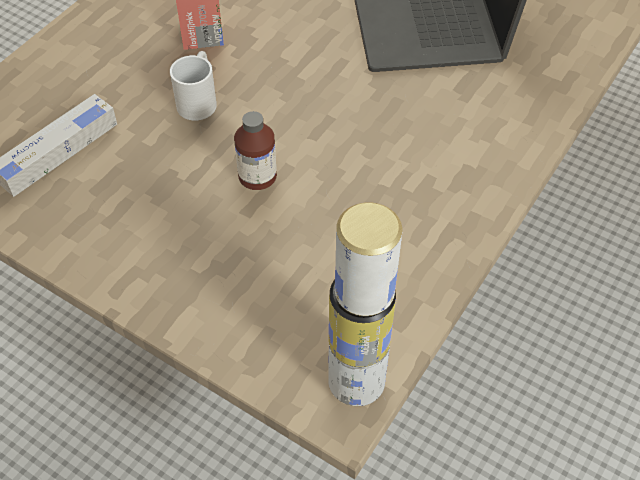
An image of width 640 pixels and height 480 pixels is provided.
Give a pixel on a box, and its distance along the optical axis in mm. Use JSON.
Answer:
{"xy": [55, 144], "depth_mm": 1363}

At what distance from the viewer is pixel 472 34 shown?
155.0cm

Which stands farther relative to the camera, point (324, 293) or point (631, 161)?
point (631, 161)

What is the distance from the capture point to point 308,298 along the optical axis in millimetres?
1247

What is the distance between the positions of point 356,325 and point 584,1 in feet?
3.070

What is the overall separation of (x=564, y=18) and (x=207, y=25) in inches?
24.79

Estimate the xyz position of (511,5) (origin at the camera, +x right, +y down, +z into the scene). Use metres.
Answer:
(0.312, -0.382, 1.463)

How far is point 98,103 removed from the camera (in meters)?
1.414

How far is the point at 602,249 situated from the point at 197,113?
1.057m

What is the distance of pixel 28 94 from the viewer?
148.1cm

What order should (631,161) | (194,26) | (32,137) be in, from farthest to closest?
(631,161) → (194,26) → (32,137)

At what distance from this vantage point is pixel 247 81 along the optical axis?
1.499 metres

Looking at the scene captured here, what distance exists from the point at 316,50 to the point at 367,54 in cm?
9.0

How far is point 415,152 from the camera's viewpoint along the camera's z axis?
1406mm

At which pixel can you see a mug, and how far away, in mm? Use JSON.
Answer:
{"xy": [197, 94], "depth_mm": 1401}

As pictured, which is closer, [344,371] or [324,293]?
[344,371]

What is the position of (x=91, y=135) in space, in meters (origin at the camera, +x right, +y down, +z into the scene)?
(-0.358, -0.164, 1.408)

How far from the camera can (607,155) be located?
2.205m

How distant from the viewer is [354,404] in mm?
1142
